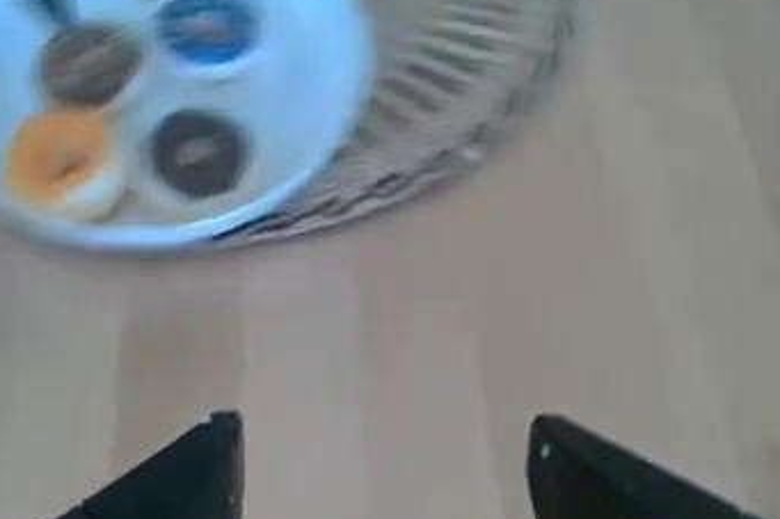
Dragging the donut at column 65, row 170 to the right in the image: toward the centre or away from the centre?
Toward the centre.

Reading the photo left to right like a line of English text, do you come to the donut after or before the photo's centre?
Before.

